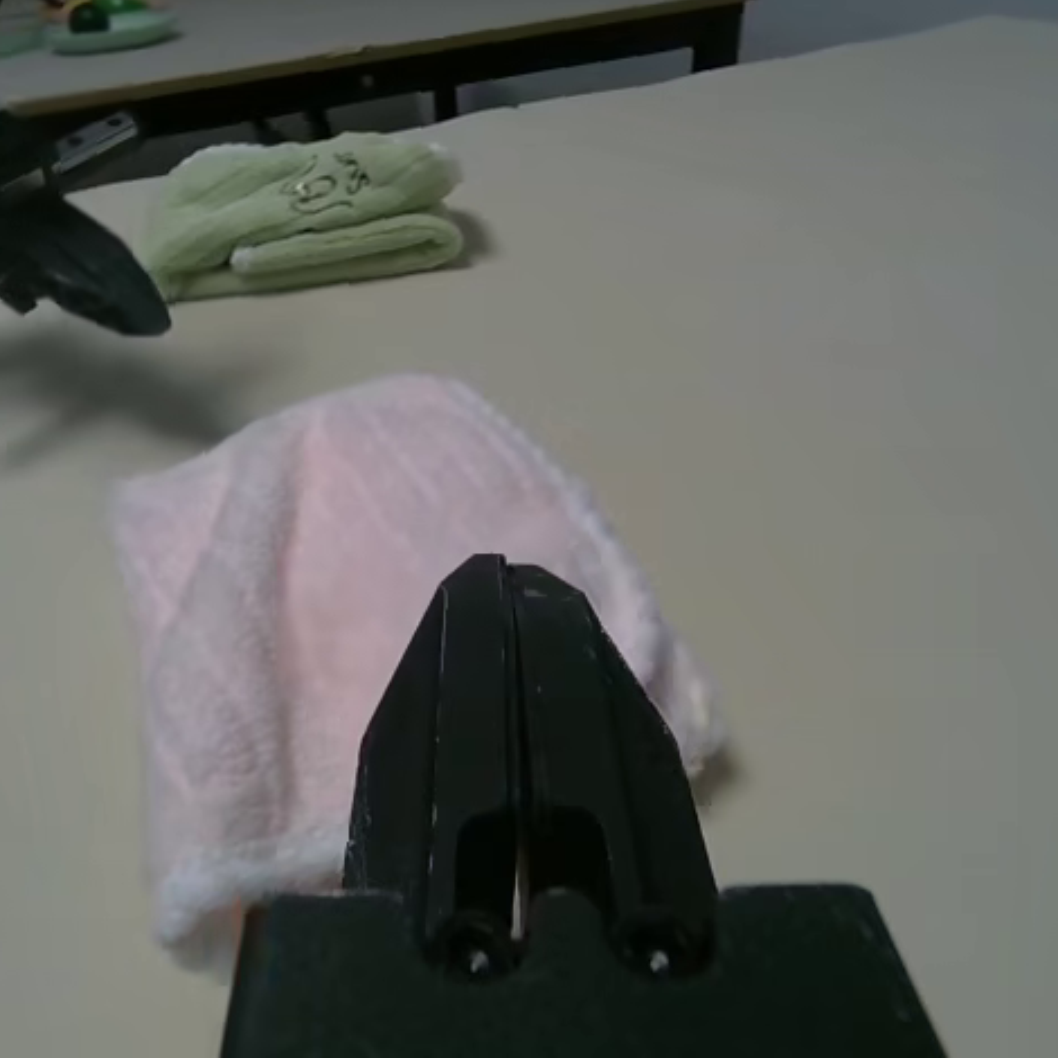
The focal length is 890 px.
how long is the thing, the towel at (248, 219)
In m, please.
0.164
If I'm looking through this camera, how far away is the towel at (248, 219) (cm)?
47.2
